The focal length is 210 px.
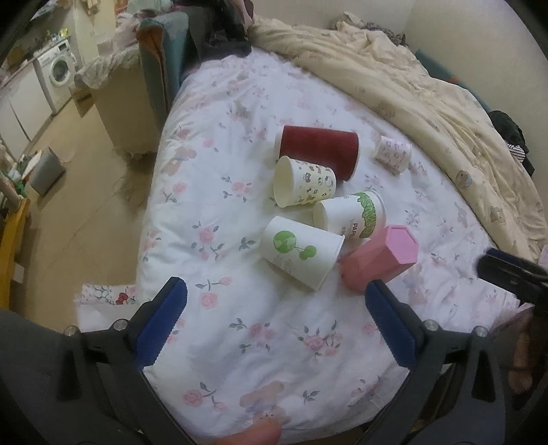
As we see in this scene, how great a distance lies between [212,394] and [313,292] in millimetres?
170

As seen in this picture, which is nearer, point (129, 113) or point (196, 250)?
point (196, 250)

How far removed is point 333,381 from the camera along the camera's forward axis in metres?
0.184

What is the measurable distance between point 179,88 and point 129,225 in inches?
24.20

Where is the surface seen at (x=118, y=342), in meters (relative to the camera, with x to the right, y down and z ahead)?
(-0.059, 0.046, 0.053)

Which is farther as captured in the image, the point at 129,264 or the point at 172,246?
the point at 129,264

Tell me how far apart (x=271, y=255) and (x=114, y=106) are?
82.3 centimetres

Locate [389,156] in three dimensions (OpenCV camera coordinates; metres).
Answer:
(0.237, -0.132, 0.377)

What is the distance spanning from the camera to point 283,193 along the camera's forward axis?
282 mm

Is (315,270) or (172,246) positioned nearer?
(315,270)

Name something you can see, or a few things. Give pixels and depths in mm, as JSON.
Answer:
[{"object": "green-banded paper cup", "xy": [349, 215], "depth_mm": 251}]

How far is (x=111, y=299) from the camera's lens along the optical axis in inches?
16.89

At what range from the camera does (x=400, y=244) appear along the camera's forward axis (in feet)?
0.648

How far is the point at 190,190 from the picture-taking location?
0.274 m

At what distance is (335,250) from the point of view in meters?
0.205

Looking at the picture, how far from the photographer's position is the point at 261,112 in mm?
412

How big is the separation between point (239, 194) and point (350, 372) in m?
0.282

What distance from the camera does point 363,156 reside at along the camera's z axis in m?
0.407
